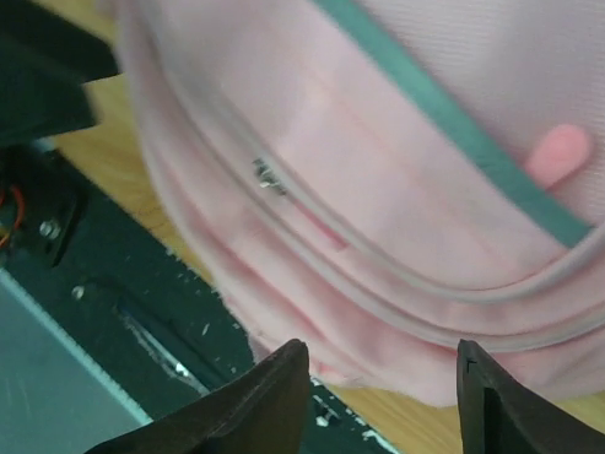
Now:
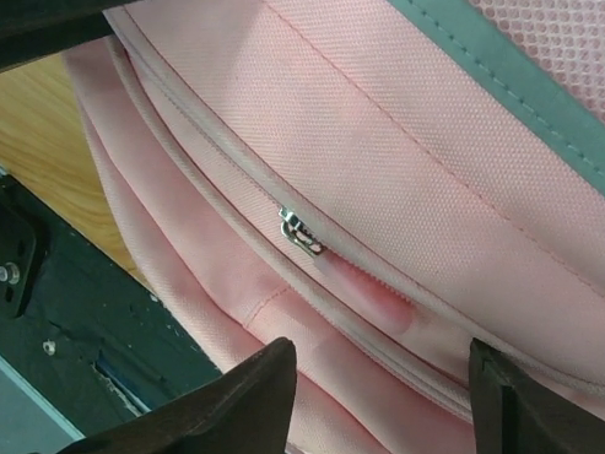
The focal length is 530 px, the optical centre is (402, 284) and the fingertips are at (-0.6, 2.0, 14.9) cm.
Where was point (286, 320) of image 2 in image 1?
[265, 250]
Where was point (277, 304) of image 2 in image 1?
[259, 239]
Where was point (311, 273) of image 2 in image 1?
[280, 214]
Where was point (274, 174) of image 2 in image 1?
[253, 133]
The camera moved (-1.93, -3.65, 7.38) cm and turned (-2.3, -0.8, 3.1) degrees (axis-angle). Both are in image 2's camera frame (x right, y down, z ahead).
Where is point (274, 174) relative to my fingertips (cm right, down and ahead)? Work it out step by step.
Same point in image 1: (253, 133)
Lens distortion: small
Without the rotation = (253, 133) rotated by (2.3, 0.8, -3.1) degrees = (251, 119)
Disparity in y = 119 − 174 = -55 px
Pixels from centre = 119 − 284 = -165 px
Depth = (focal length × move down − pixels from centre × move ahead) / disparity = (530 × (-3.65) − (-165) × 7.38) / (-55) = (-1934.5 − (-1217.7)) / (-55) = -716.8 / (-55) = 13.0 cm
Right of the camera = (x − centre x) × depth / focal length = (274 − 402) × 13.0 / 530 = -3.1 cm
Down from the camera = (y − centre y) × depth / focal length = (174 − 284) × 13.0 / 530 = -2.7 cm
Offset = (right, down, depth) − fingertips = (-3.1, -2.7, 13.0) − (-0.6, 2.0, 14.9) = (-2.5, -4.7, -1.9) cm
Between the fingers? no
